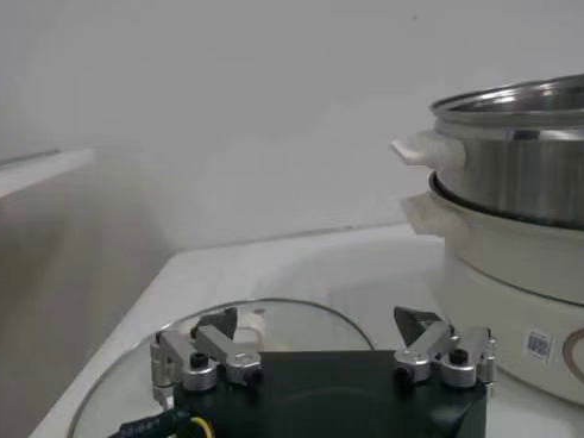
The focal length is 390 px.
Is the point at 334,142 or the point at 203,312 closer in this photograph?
the point at 203,312

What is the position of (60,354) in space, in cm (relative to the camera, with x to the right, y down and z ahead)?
(-48.5, 28.2, 81.1)

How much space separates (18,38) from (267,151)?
1.380 feet

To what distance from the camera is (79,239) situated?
724mm

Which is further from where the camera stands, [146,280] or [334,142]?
[146,280]

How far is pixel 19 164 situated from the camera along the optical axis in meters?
0.549

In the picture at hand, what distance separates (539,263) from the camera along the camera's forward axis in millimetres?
261

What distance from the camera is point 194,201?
0.693 meters

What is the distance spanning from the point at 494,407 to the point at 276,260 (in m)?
0.382

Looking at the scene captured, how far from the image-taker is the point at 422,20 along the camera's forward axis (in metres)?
0.586

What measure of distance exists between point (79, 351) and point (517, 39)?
98.6 centimetres

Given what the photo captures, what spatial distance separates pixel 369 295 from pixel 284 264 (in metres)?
0.160

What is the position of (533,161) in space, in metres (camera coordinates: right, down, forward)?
(0.152, -0.036, 0.243)

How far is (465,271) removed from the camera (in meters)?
0.326

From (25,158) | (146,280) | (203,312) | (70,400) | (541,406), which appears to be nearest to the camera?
(541,406)

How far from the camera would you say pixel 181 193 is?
0.688 metres

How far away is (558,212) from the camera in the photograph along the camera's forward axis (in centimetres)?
24.0

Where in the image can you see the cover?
[257, 327]
